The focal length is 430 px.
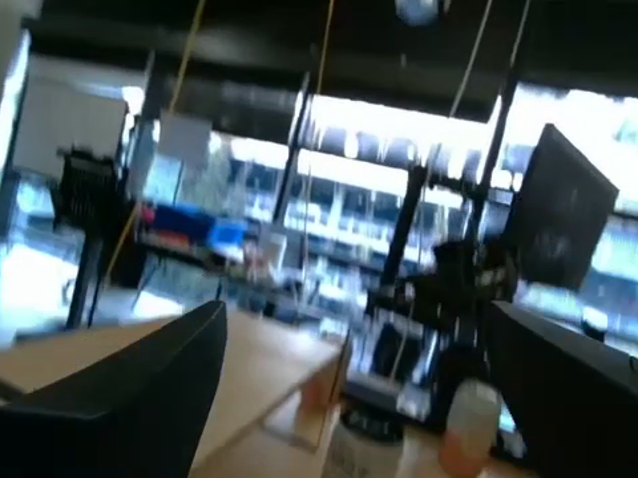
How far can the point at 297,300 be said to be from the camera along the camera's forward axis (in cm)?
261.5

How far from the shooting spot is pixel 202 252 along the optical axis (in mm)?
2470

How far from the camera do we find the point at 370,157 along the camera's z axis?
10.817 ft

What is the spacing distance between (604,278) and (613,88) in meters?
1.373

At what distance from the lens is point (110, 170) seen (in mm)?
2446

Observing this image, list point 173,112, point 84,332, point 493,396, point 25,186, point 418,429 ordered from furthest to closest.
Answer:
point 25,186 → point 173,112 → point 418,429 → point 493,396 → point 84,332

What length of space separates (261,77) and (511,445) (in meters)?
3.285

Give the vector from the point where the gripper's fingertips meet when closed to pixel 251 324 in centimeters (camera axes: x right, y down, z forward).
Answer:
(-9.7, 9.3, 45.5)

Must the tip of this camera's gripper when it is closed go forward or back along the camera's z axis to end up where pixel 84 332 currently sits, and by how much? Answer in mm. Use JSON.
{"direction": "forward", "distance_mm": 283}

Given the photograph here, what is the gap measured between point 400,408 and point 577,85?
2.935 meters

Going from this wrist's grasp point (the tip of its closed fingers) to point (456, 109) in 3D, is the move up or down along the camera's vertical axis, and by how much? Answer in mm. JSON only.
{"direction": "up", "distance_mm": 932}

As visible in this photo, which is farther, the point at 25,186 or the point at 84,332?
the point at 25,186

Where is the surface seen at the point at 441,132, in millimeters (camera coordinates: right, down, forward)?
(891, -775, 3132)

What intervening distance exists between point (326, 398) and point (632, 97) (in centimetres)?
312.9

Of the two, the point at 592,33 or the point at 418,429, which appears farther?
the point at 592,33

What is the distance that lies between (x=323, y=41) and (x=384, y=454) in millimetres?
3395

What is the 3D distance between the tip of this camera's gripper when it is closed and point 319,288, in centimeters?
333.1

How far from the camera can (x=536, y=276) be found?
3.672 ft

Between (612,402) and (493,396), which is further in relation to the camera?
(493,396)

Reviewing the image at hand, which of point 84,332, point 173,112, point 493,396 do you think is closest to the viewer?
point 84,332

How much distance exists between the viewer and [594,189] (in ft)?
4.013

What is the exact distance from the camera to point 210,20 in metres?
3.497

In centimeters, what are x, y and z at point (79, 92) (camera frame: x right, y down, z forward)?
(-205.4, -125.8, 364.4)

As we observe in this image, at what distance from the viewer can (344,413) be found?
345mm

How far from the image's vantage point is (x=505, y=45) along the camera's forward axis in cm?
293.5

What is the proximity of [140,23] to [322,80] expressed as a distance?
1.701 m

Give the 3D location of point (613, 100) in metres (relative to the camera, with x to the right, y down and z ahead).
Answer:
(2.045, -0.964, 2.994)
